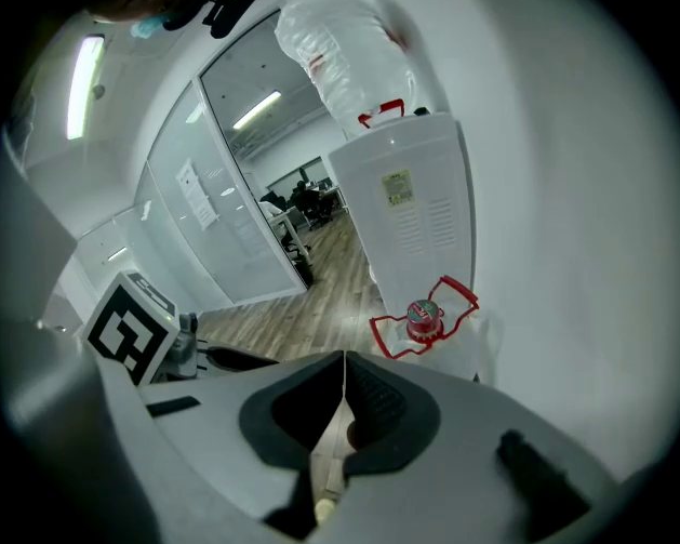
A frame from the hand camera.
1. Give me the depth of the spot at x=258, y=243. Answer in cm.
144.4 cm
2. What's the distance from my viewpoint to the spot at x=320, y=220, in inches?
171.6 in
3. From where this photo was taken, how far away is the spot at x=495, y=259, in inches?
10.0 in
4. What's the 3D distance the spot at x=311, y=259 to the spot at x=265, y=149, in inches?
146.5 in
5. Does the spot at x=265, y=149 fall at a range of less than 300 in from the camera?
Yes
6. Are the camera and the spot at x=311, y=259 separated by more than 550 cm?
No
